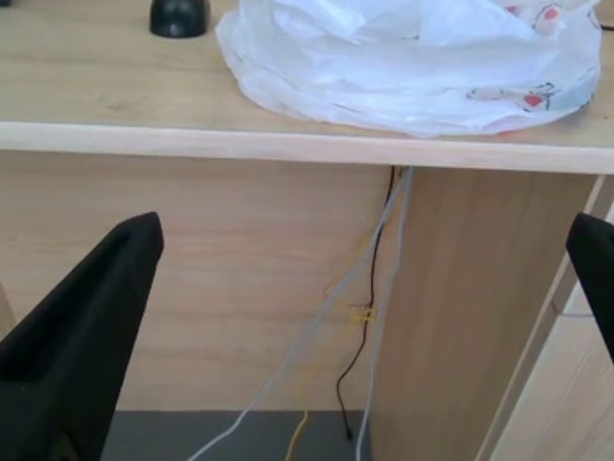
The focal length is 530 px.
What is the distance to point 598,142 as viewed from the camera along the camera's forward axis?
35.1cm

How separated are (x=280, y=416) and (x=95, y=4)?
0.968 meters

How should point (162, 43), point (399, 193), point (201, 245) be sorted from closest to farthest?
point (162, 43), point (399, 193), point (201, 245)

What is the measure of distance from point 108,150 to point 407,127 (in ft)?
0.616

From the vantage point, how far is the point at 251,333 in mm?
1134

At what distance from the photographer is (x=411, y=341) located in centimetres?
87.0

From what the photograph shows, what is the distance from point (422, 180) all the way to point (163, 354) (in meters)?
0.709

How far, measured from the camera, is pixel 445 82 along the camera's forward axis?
31.6cm

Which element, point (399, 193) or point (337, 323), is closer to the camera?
point (399, 193)

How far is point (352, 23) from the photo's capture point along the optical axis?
0.926 ft

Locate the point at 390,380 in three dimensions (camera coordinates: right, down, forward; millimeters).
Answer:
(163, 296, 1024)

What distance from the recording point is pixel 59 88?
383mm

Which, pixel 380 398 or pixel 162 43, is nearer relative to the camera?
pixel 162 43

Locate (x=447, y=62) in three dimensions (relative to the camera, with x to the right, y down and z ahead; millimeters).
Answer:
(81, -96, 306)

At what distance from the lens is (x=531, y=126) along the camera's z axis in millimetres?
345

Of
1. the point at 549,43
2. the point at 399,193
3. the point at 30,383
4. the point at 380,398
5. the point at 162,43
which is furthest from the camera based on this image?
the point at 380,398

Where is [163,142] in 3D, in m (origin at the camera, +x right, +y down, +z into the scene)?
(-0.089, -0.054, 0.336)

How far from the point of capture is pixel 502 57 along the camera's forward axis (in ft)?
1.014

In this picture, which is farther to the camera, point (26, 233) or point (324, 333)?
point (324, 333)

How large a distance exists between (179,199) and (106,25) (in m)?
0.443

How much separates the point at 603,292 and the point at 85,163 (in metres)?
0.906

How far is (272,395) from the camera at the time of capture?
4.100 ft

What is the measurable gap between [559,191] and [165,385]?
1059 millimetres
